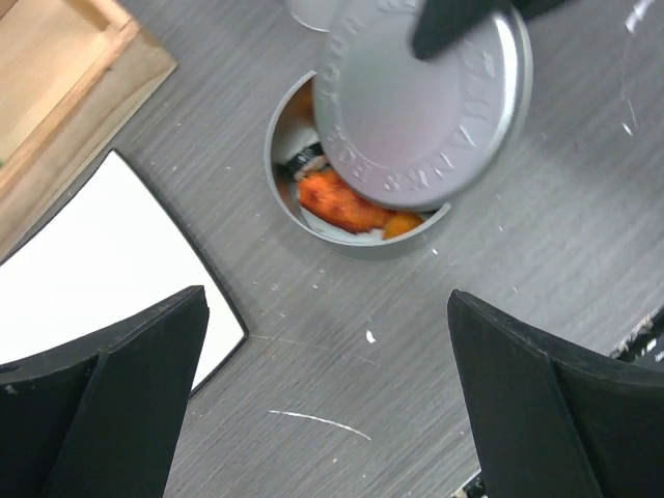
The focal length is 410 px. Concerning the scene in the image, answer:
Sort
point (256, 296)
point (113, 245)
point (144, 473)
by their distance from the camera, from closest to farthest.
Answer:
point (144, 473)
point (256, 296)
point (113, 245)

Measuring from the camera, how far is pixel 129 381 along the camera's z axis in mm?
92

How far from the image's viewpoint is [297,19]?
0.363 meters

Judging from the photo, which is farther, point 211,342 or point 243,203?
point 243,203

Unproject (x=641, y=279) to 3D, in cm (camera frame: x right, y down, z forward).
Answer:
(20.6, 1.9, 26.8)

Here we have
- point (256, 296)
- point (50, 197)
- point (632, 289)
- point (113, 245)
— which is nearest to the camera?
point (632, 289)

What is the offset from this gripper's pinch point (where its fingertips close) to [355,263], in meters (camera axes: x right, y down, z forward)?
(0.020, -0.007, 0.165)

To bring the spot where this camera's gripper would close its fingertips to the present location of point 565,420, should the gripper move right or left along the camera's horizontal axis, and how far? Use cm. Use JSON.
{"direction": "right", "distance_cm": 4.6}

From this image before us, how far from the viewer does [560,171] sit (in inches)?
11.45

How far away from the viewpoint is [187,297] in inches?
5.15

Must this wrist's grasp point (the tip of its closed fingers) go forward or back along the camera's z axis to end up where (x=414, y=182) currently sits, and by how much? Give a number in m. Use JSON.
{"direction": "forward", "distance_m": 0.076}

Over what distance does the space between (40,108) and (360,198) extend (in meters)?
0.354

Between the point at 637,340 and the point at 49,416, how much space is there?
31.7 cm

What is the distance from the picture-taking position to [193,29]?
1.275 ft

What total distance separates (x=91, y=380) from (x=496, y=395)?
9.5 centimetres

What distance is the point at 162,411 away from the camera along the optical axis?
0.361ft

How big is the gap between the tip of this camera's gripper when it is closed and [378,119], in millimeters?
127

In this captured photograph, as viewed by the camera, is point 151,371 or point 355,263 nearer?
point 151,371

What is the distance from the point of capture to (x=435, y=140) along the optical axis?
215 millimetres

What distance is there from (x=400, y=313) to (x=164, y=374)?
21.4 cm

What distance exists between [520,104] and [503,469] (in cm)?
16.1

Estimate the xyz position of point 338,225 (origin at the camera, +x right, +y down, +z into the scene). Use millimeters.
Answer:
(5, -19, 309)

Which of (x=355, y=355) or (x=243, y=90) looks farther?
(x=243, y=90)

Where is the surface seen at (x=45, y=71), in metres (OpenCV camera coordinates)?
(-0.298, -0.186, 0.417)

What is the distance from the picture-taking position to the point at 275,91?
0.356 metres

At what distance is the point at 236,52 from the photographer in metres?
0.373

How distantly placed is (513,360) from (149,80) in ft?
1.294
